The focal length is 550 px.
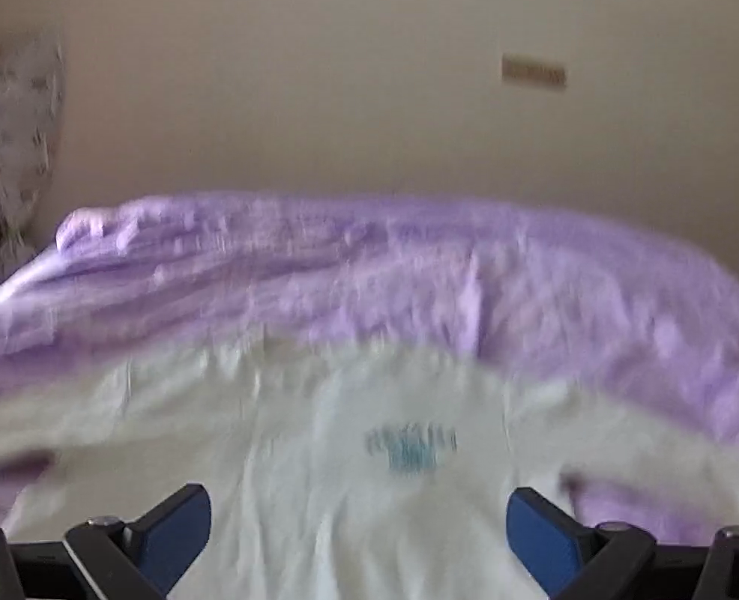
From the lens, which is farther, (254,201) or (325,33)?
(325,33)

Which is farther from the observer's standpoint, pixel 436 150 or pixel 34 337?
pixel 436 150

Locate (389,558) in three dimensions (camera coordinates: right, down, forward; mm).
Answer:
(16, 195, 395)

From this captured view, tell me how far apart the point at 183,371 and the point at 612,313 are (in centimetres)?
63.1

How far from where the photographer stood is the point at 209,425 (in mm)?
570

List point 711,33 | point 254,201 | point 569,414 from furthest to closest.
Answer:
point 711,33 → point 254,201 → point 569,414

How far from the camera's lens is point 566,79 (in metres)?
1.953

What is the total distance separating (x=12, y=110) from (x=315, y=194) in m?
1.229

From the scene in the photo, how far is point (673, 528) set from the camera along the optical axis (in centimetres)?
40.3

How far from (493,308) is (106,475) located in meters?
0.592

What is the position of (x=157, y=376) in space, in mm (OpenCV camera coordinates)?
(-252, 87, 632)

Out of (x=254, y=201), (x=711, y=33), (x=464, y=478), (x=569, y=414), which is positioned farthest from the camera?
(x=711, y=33)

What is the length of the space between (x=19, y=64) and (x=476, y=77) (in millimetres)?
1713

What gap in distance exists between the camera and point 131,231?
1.020 metres

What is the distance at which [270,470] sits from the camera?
50.8cm

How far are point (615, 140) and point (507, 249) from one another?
1242 millimetres

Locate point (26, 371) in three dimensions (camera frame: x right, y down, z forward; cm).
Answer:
(-43.1, 8.0, 60.9)

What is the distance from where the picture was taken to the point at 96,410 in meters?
0.565

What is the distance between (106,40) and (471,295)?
1807mm

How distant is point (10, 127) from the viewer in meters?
1.727

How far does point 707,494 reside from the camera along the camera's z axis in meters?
0.453

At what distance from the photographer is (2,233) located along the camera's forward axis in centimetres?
186.4
